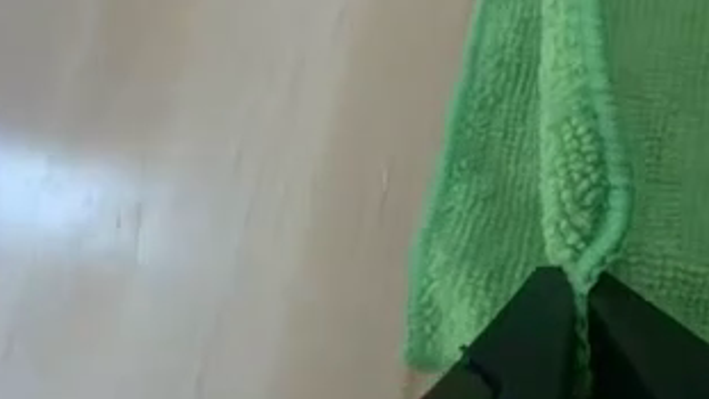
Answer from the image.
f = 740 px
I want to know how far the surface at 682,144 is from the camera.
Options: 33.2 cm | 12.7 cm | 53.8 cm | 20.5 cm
12.7 cm
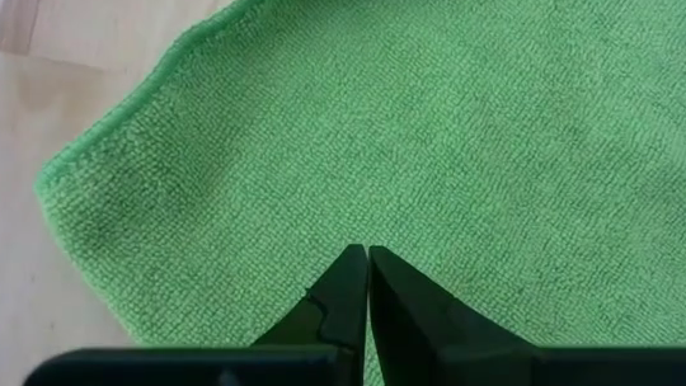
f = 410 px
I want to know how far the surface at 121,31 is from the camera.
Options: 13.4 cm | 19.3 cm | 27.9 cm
13.4 cm
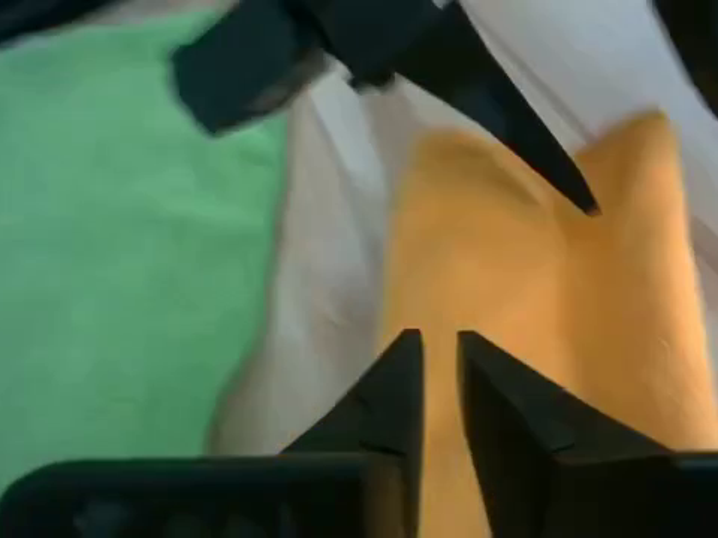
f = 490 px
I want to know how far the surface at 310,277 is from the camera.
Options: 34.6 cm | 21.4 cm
21.4 cm
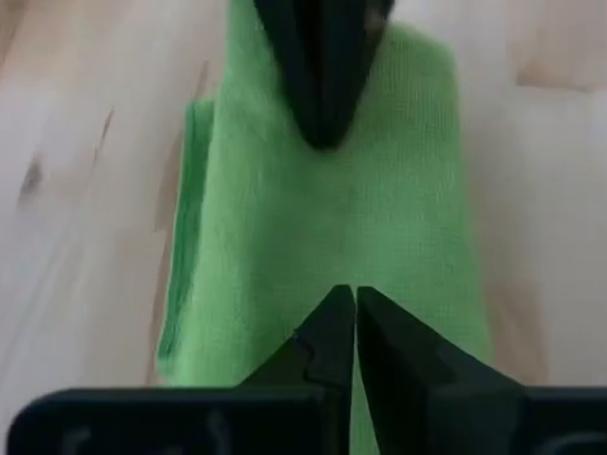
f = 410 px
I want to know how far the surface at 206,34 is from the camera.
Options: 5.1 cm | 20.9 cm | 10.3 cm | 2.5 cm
20.9 cm
